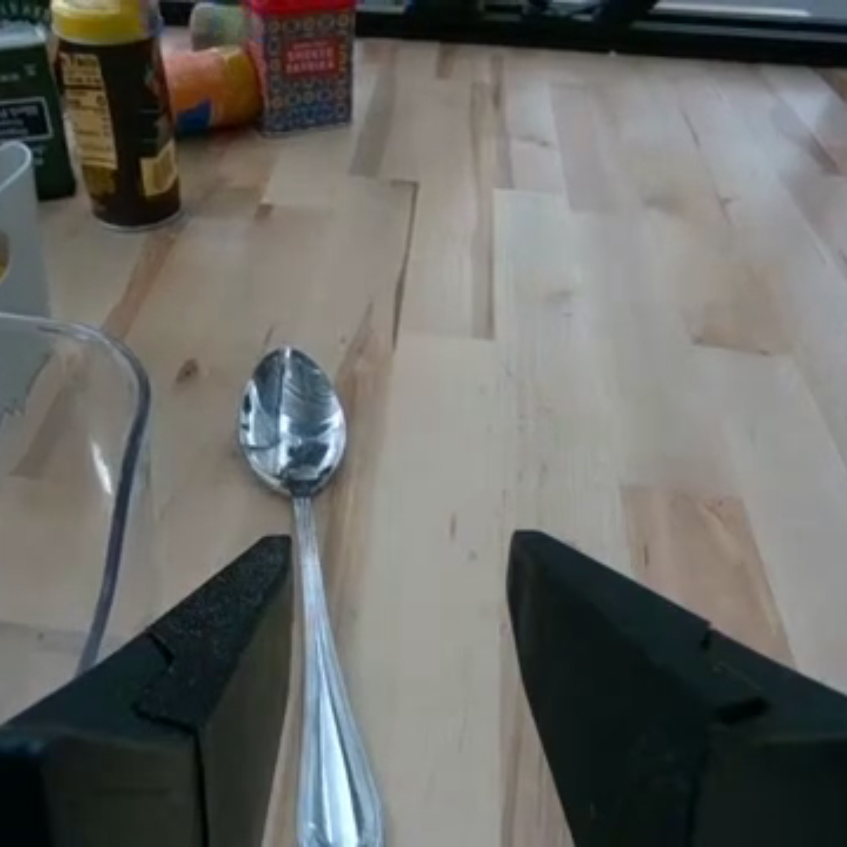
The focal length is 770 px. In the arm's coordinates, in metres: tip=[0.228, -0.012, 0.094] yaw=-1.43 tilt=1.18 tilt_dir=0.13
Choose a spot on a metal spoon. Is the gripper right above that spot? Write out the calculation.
Metal spoon: pixel (295, 448)
Where the gripper would land: (367, 846)
Gap right in the image ≈ -0.023 m
Gap up in the image ≈ 0.125 m
Image right, in the arm's axes = (cos(yaw), sin(yaw)) = (cos(-1.43), sin(-1.43)) = (0.140, -0.990)
Image up, in the arm's axes = (-sin(yaw), cos(yaw)) = (0.990, 0.140)
Move = gap right * image right + gap up * image up = -0.023 * (0.140, -0.990) + 0.125 * (0.990, 0.140) = (0.121, 0.040) m
Goal = tip + move = (0.228, -0.012) + (0.121, 0.040) = (0.349, 0.028) m
Length of the move = sqrt(0.121^2 + 0.040^2) = 0.127 m
Lined up (within 0.02 m)? 0.127 >= 0.02, so no
